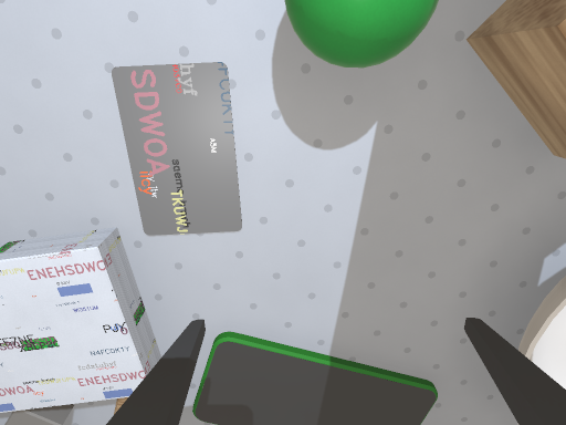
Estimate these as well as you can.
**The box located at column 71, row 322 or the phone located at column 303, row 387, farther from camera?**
The phone

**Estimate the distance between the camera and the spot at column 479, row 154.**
About 18.7 centimeters

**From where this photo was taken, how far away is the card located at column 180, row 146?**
About 18.1 centimeters

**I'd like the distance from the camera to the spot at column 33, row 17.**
About 16.0 centimeters

